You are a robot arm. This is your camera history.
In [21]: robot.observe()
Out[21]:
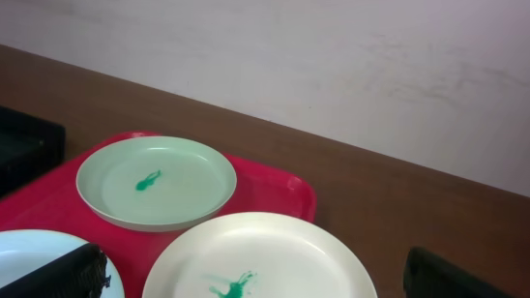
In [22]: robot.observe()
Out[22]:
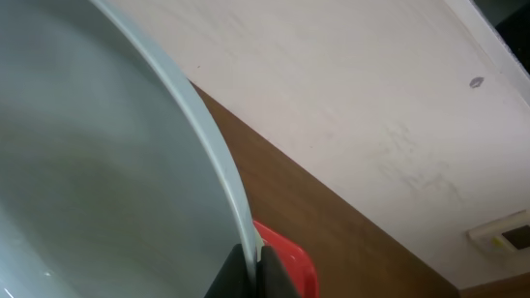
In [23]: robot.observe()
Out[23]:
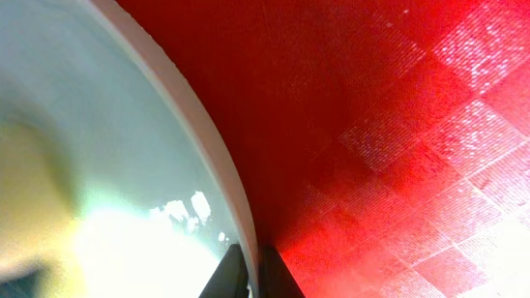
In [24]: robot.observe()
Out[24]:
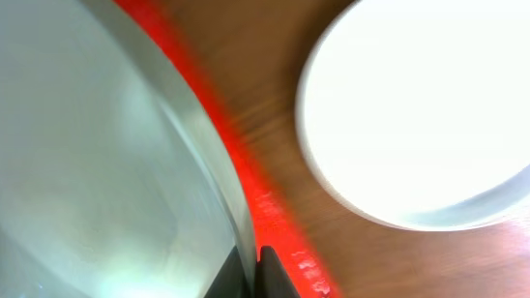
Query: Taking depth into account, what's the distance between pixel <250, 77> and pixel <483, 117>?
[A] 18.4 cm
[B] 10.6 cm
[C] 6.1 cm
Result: A
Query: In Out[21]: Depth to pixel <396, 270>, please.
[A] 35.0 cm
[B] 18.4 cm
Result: A
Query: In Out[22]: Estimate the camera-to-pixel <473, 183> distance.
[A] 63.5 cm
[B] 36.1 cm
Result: A
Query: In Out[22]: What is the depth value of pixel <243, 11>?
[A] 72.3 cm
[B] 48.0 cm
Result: B
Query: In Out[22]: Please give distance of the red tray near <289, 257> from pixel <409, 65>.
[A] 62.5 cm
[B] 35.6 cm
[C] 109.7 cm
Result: B
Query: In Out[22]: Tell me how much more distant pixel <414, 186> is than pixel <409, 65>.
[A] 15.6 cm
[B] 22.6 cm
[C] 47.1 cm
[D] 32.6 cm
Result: A
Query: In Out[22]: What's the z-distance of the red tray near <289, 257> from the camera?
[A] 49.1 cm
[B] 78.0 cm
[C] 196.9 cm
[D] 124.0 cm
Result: A
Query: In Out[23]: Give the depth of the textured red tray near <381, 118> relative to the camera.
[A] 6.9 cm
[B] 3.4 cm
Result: A
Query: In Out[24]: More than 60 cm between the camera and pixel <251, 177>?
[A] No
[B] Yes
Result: A
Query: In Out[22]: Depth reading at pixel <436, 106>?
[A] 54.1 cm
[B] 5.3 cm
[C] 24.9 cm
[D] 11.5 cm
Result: A
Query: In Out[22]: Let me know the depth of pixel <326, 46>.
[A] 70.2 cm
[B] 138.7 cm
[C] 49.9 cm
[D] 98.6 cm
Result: C
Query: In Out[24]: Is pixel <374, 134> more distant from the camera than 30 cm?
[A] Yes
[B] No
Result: B
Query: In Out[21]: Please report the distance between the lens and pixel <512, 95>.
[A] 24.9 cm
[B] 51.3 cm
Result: B
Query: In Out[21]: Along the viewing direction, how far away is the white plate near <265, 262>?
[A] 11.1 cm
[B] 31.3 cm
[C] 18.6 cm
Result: B
